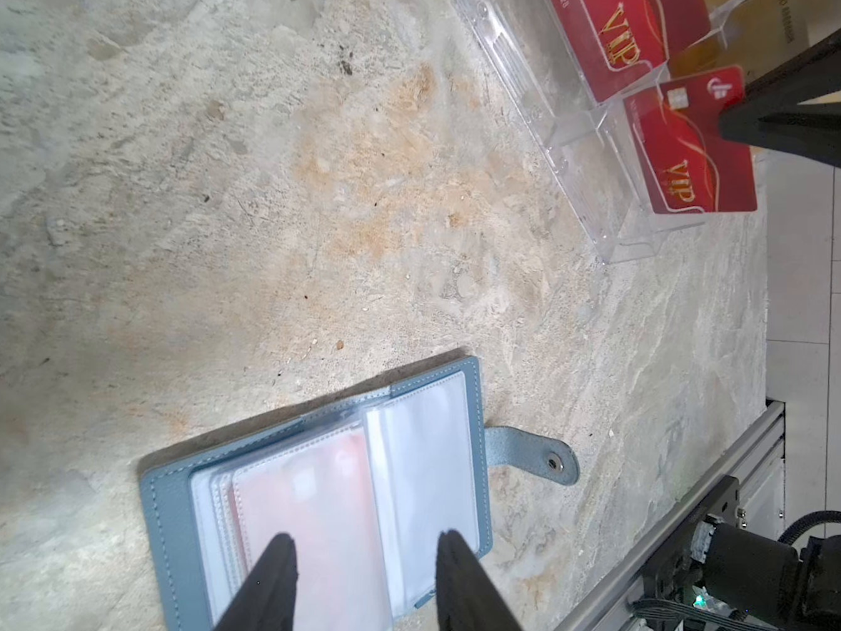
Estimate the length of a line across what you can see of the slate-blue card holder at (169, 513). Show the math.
True size: about 17.8 cm
Edges: (159, 588), (572, 453)
Size in the image = sqrt((572 - 159)^2 + (588 - 453)^2) = 435 px
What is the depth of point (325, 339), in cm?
17.5
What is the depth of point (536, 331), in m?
0.26
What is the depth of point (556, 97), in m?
0.26
